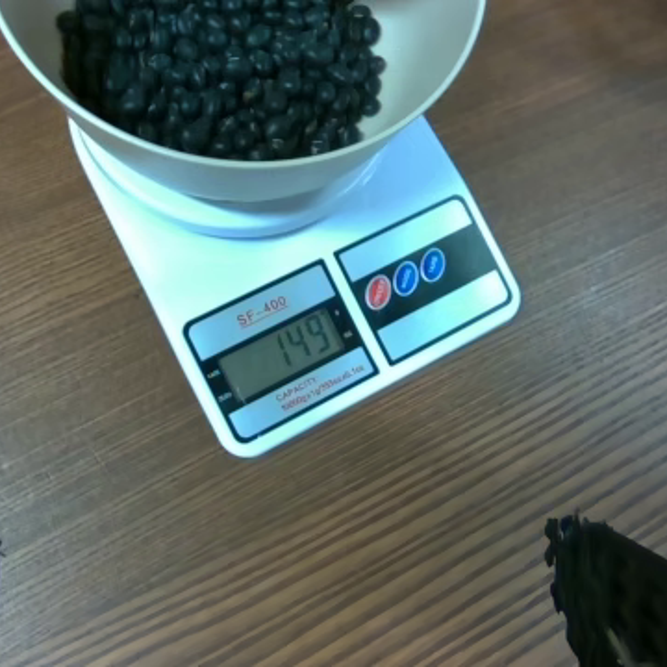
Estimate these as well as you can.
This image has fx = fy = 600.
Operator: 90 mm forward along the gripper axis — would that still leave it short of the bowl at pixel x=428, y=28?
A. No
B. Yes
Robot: B
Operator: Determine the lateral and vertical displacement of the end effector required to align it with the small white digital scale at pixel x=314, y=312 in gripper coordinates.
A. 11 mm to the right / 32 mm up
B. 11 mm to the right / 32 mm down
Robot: B
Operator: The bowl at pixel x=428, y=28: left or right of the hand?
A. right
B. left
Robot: A
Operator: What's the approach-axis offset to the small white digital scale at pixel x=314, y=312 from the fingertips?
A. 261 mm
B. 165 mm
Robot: B
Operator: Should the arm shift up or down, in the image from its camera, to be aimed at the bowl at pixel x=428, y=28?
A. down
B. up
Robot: B
